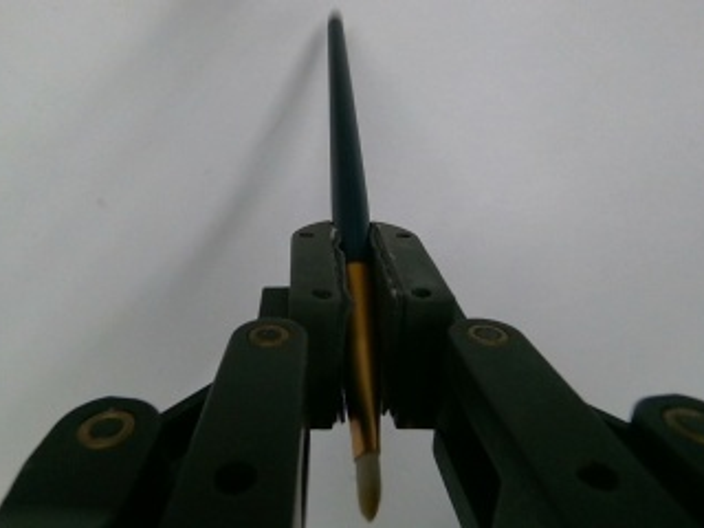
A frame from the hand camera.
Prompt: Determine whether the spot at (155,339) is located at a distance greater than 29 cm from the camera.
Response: No

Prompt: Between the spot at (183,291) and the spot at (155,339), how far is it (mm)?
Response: 20 mm

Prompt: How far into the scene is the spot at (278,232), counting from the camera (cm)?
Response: 16.8 cm

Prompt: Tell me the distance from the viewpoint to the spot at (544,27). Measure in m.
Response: 0.181 m

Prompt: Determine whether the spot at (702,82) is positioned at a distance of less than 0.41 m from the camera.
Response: Yes

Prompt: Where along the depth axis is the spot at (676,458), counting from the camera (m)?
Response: 0.054 m

